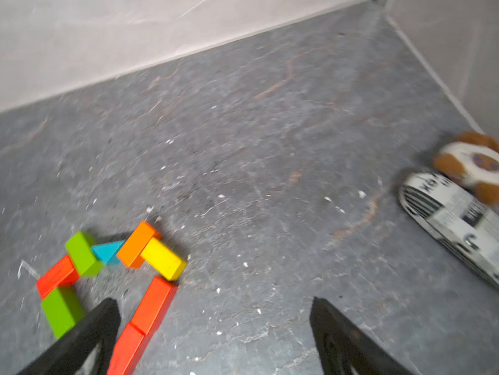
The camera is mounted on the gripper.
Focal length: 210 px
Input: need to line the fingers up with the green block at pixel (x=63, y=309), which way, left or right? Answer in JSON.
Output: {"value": "left"}
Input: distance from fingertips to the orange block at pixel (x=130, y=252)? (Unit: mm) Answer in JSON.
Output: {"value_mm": 253}
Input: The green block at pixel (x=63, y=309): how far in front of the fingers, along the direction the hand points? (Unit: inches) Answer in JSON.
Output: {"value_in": 5.1}
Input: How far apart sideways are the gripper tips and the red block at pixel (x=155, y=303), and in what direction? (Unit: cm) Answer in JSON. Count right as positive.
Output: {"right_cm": -8.6}
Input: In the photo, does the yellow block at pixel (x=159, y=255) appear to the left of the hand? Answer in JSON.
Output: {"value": true}
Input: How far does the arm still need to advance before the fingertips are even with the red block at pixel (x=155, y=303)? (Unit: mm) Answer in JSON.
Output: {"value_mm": 121}
